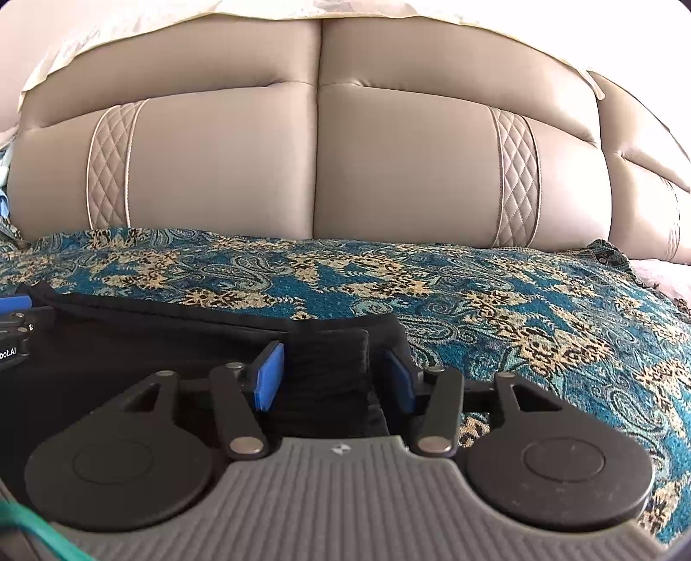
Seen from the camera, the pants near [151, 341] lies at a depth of 0.150 m.
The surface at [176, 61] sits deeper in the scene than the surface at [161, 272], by 0.120 m.
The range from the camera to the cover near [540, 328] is 0.229 m.
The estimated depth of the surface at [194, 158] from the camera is 0.421 m.
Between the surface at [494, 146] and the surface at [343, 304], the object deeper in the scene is the surface at [494, 146].
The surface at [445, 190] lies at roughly 0.469 m from the camera.
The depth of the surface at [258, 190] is 0.451 m.
